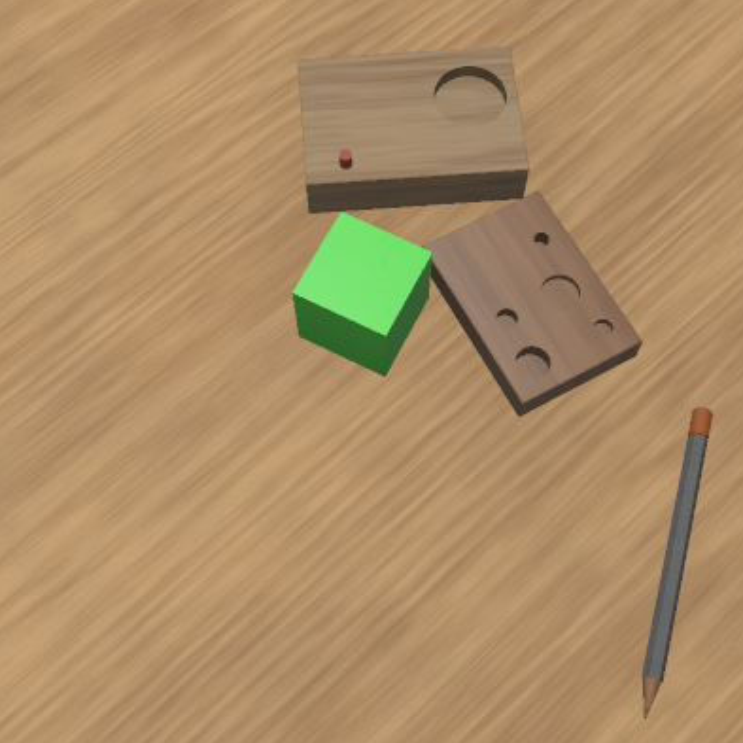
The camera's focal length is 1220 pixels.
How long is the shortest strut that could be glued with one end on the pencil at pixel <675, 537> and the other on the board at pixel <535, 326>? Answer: 3.4 cm
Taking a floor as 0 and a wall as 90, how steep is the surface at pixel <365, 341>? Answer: 90 deg
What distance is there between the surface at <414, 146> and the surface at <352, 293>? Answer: 8.7 cm
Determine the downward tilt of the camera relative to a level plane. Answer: 67 deg
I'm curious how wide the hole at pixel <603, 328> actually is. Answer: 0.8 cm
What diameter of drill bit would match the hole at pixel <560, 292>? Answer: 1.7 cm
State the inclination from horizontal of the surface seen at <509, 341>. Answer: 1 deg
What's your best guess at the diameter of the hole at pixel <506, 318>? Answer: 0.9 cm
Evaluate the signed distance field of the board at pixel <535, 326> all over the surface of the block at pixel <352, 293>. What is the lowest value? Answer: 0.6 cm
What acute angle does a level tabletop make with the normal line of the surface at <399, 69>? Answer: 90 deg
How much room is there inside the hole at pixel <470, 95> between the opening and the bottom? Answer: 0.8 cm
